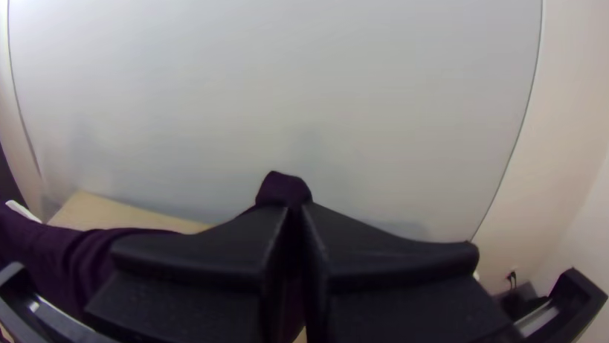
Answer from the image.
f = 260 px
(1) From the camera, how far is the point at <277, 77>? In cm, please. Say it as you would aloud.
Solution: Fifty centimetres.
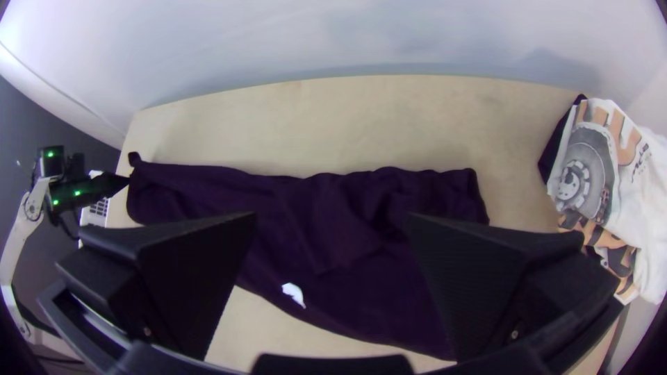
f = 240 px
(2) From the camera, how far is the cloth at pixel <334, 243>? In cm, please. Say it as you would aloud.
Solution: Twenty-four centimetres.
